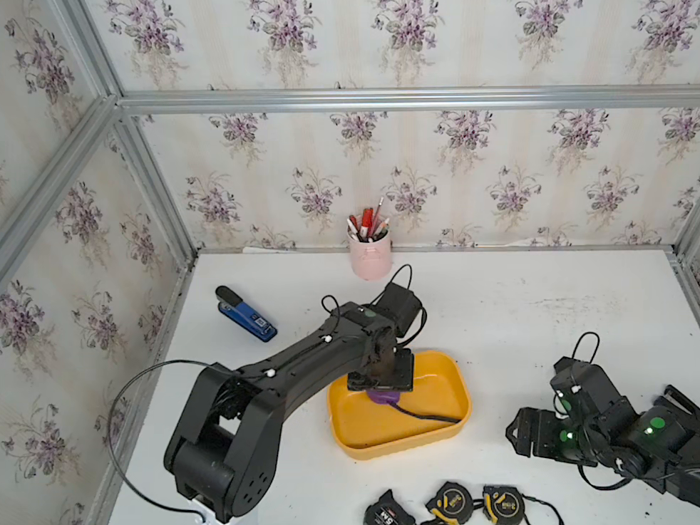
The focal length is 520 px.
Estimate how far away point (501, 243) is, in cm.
126.6
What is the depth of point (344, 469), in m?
0.906
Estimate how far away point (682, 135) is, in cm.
106.1
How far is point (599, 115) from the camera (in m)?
1.032
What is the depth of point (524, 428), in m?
0.732
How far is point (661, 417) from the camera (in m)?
0.584
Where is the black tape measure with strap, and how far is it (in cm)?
(387, 523), 80.0 cm
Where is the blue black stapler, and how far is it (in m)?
(231, 305), 1.068 m
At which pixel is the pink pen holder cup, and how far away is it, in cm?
(371, 259), 112.1 cm
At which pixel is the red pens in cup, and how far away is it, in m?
(369, 229), 1.140 m
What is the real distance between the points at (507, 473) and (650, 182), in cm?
71.0
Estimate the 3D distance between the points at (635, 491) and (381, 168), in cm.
78.5
